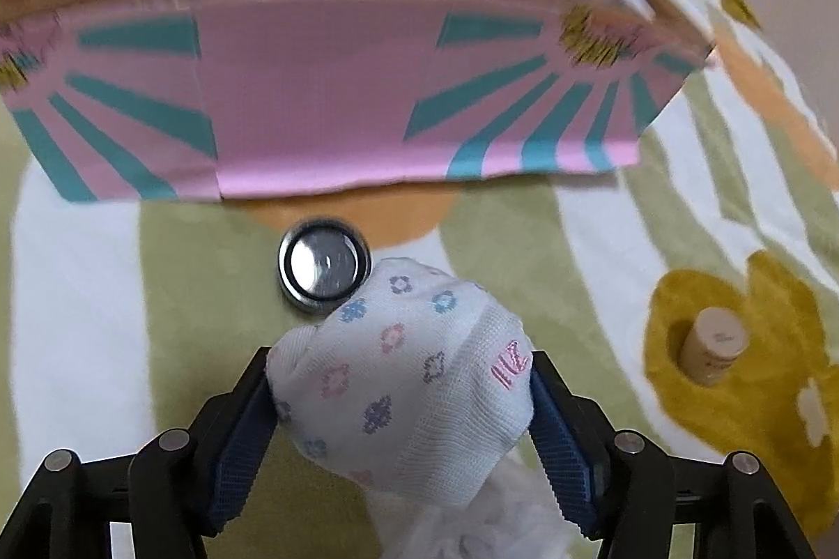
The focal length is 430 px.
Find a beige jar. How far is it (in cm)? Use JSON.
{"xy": [713, 352], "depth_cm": 18.4}
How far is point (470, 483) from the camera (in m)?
0.098
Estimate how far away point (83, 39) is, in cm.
9.8
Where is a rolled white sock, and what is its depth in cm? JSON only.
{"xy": [389, 415], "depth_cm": 9.6}
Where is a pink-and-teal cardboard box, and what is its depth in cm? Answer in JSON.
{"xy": [320, 115], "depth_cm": 16.5}
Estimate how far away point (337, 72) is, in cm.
14.8
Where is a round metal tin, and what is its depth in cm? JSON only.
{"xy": [323, 265], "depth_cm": 17.6}
